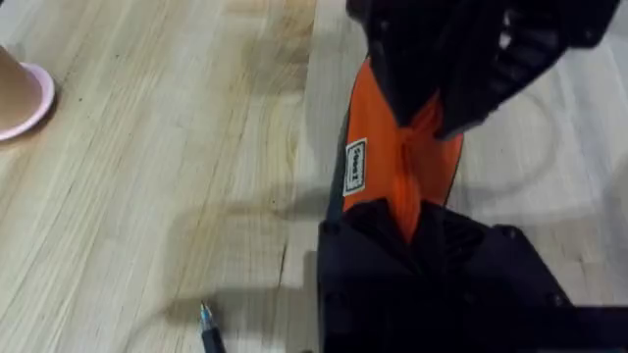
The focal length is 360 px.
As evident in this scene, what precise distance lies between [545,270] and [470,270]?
2.9 centimetres

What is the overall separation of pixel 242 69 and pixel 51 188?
7.15 inches

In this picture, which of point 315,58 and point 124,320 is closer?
point 124,320

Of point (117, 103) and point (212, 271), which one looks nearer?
point (212, 271)

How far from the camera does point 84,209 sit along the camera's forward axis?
26.8 cm

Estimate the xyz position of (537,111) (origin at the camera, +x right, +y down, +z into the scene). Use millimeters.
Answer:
(194, -59, 307)

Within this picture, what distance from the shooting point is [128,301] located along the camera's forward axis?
0.788 ft

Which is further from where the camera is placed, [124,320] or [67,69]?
[67,69]

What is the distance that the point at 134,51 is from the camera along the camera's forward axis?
332mm

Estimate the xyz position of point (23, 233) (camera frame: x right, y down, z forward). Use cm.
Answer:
(-21.0, 3.9, 26.0)

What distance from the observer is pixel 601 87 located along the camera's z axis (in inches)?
12.52

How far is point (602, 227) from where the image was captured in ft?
0.865

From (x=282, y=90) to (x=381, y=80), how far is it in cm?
18.5

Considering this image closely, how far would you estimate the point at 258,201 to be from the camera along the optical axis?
27.1 centimetres

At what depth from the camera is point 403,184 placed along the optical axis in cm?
17.5

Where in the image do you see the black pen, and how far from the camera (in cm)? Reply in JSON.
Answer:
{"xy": [207, 324], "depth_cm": 22.9}

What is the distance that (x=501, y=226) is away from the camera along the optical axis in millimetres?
162

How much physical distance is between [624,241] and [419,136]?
200 millimetres
